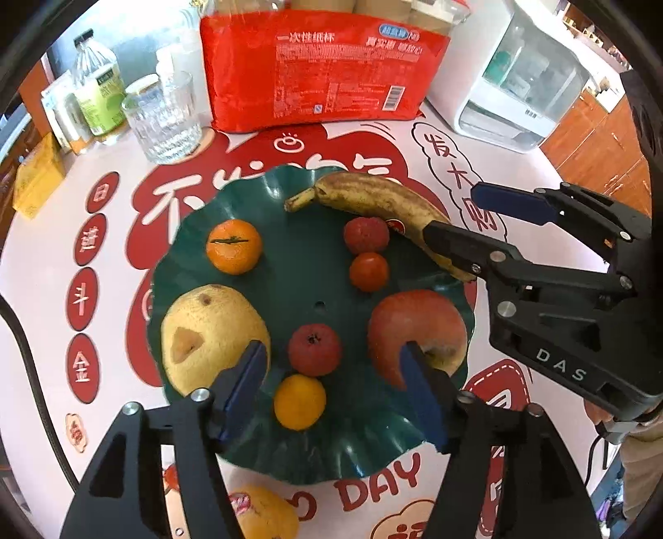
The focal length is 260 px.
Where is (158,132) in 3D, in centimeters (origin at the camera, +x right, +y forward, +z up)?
(-18.1, 18.9, 15.7)

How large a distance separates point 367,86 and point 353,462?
35.8 centimetres

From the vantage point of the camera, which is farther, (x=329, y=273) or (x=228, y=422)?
(x=329, y=273)

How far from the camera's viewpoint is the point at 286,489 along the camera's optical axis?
13.8 cm

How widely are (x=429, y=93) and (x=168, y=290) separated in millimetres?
455

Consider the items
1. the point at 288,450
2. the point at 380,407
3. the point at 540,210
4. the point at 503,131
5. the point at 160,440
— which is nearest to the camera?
the point at 160,440

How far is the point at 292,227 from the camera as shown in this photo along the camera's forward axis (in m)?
0.20

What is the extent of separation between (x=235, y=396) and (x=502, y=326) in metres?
0.09

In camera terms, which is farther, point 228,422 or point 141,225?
point 141,225

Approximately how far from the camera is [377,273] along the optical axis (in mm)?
176

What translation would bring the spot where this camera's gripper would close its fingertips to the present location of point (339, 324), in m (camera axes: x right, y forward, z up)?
(0.007, 0.052, 0.004)

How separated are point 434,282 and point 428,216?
0.05 meters

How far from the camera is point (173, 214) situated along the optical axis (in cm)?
20.3

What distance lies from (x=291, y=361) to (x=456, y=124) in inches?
15.35

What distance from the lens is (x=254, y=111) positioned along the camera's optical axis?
0.728 ft

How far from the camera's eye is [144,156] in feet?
0.74

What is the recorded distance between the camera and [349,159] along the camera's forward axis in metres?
0.26

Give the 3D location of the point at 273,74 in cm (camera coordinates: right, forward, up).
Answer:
(-5.5, 18.3, 20.2)

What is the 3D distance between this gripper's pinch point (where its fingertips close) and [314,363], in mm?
22

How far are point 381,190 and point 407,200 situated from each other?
2.1 centimetres

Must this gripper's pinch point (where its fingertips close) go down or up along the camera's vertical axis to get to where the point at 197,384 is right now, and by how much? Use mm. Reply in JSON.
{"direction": "down", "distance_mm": 18}

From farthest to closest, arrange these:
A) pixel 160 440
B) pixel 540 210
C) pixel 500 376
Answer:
pixel 500 376, pixel 540 210, pixel 160 440

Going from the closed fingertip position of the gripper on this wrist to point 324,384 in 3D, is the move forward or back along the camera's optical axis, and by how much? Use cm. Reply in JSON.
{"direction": "forward", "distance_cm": 3.6}

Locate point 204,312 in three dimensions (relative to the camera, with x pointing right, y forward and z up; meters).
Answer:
(-0.064, 0.118, -0.016)

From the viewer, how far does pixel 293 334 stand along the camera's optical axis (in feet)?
0.50

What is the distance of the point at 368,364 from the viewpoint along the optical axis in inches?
6.91
